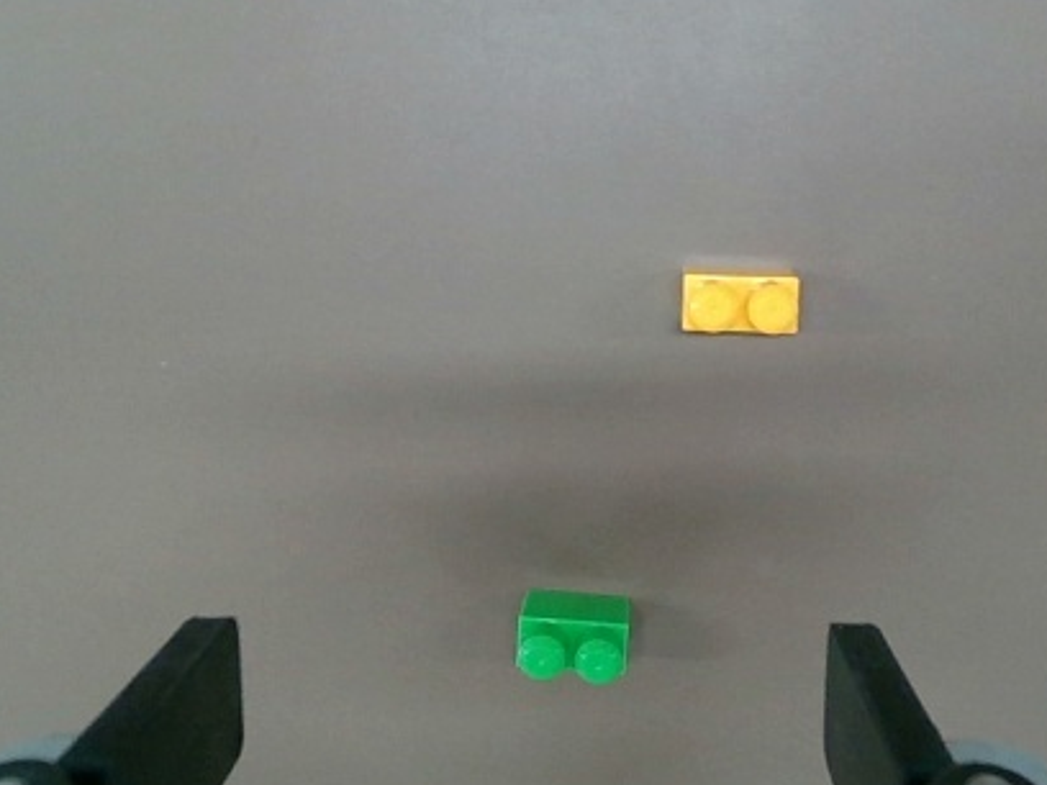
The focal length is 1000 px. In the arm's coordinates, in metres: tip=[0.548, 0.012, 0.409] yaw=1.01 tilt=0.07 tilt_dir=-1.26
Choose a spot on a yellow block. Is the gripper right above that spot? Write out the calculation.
Yellow block: at (755, 303)
Spot straight below the gripper: (614, 278)
Error right in the picture ~ 0.077 m
Error up in the picture ~ -0.008 m
Picture right, in the arm's axes = (cos(yaw), sin(yaw)) = (cos(1.01), sin(1.01)) = (0.532, 0.847)
Picture up, in the arm's axes = (-sin(yaw), cos(yaw)) = (-0.847, 0.532)
Move = error right * picture right + error up * picture up = 0.077 * (0.532, 0.847) + (-0.008) * (-0.847, 0.532) = (0.048, 0.061) m
New position = tip + move = (0.548, 0.012) + (0.048, 0.061) = (0.596, 0.073) m
Length of the move = sqrt(0.048**2 + 0.061**2) = 0.078 m
Lined up (within 0.02 m)? 0.078 >= 0.02, so no
